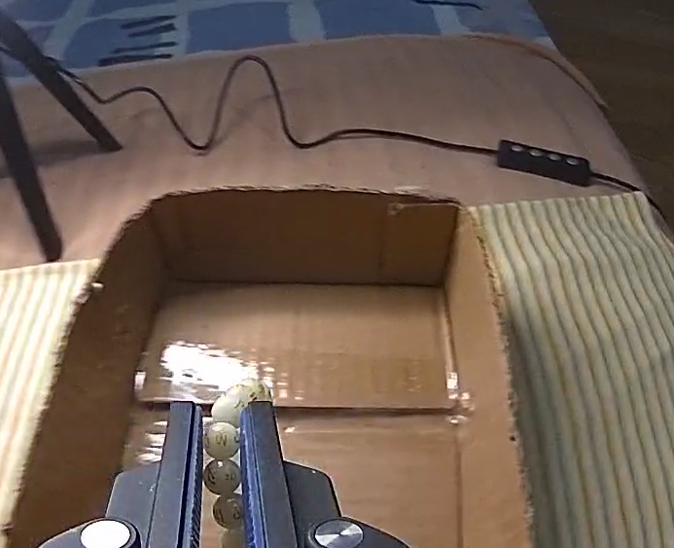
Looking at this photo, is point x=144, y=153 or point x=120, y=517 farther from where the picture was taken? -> point x=144, y=153
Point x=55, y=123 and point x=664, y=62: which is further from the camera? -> point x=664, y=62
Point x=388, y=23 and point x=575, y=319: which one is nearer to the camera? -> point x=575, y=319
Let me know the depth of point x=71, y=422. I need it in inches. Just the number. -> 8.6
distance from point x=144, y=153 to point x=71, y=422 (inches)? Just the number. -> 10.0
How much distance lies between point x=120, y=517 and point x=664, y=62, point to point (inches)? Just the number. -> 56.7
